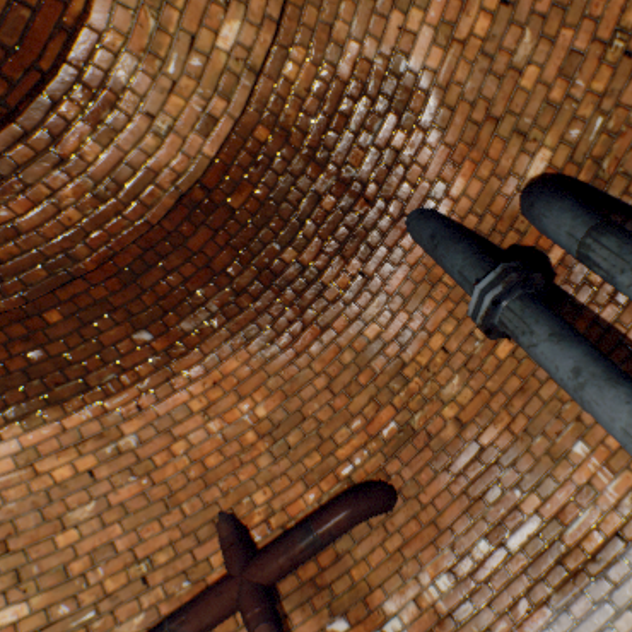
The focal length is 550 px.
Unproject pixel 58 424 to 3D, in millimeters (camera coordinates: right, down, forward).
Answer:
(-1553, 652, 3769)

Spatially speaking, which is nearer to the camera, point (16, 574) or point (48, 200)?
point (48, 200)

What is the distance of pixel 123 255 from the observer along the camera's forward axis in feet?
11.5

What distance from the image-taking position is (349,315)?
3.78m

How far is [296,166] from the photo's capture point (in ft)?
11.3

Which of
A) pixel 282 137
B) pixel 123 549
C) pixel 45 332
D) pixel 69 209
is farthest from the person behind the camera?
pixel 123 549

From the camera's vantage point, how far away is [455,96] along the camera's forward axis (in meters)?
3.13

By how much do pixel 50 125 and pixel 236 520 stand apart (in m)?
2.60

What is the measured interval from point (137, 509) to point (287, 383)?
1.22 meters

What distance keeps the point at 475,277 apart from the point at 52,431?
278 cm

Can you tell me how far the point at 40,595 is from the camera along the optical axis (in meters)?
3.72

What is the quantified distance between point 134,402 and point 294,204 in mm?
1664

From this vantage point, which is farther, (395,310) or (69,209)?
(395,310)

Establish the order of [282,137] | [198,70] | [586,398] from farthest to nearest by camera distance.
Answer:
[282,137] > [198,70] > [586,398]

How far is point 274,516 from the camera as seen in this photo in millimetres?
3858

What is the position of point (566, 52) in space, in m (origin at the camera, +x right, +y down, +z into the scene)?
(1.42, -1.50, 2.81)

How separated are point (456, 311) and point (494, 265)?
2.11 feet

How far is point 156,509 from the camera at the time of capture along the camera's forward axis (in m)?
3.88

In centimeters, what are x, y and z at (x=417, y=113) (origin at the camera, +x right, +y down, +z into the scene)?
(64, -126, 323)

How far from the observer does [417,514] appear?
3601 millimetres

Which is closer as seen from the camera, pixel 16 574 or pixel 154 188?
pixel 154 188

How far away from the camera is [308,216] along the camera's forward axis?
11.7 ft

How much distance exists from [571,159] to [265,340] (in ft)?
7.55
